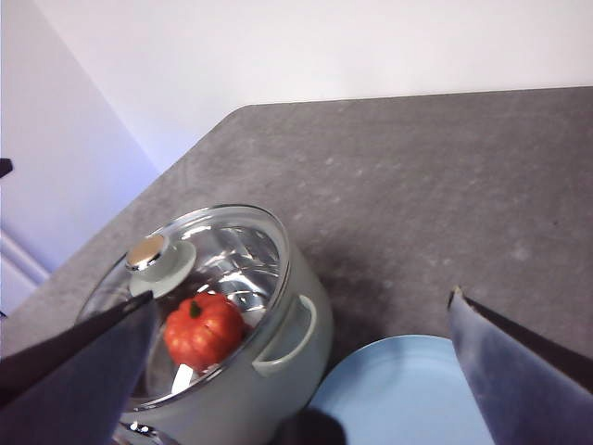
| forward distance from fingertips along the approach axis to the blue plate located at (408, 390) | 8 inches |
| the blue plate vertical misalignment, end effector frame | 9 inches down |
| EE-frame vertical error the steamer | 7 inches down |
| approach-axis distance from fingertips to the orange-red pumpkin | 9 inches |
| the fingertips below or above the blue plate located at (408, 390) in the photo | above |
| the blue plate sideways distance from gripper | 4 inches to the right |
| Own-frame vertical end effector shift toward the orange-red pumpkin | down |
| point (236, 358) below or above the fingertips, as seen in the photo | below |
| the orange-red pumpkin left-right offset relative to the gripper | 4 inches to the left |
